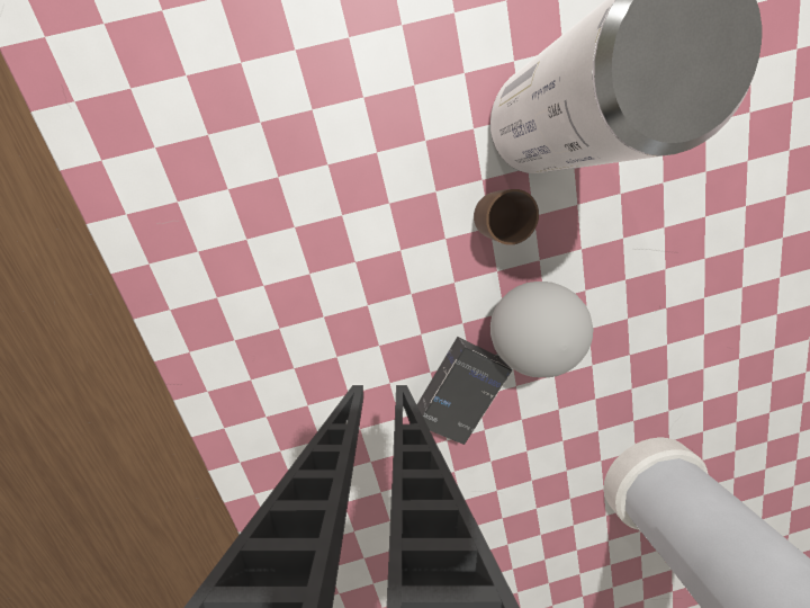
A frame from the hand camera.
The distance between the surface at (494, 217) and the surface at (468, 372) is 113 mm.
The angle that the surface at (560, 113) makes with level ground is 90 degrees.
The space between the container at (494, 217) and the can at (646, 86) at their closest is 15 mm.
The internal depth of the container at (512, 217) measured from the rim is 29 mm.
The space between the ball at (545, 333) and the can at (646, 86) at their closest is 71 mm.
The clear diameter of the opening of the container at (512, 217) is 32 mm.
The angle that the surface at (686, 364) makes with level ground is 0 degrees.
